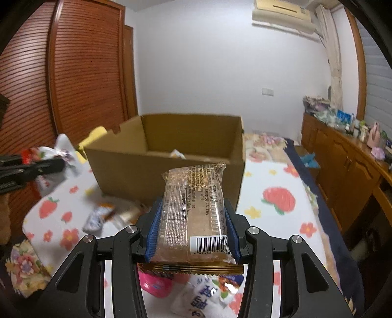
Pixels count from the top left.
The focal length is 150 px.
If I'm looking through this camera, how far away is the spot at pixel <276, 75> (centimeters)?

The z-distance from the camera to the spot at pixel <276, 75> is 151.9 cm.

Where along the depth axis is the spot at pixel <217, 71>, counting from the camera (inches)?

The spot at pixel <217, 71> is at a depth of 67.6 in.

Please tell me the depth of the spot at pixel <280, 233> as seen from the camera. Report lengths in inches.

Measured from the camera, the spot at pixel <280, 233> is 8.0 in away.

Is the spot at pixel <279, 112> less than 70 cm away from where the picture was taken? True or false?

False.

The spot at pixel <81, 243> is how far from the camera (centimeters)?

The estimated depth of the spot at pixel <81, 243> from the camera is 5.6 cm.

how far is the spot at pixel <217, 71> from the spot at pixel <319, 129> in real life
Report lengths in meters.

The 3D distance between the spot at pixel <319, 129> and the spot at pixel <217, 71> comes to 1.473 m.

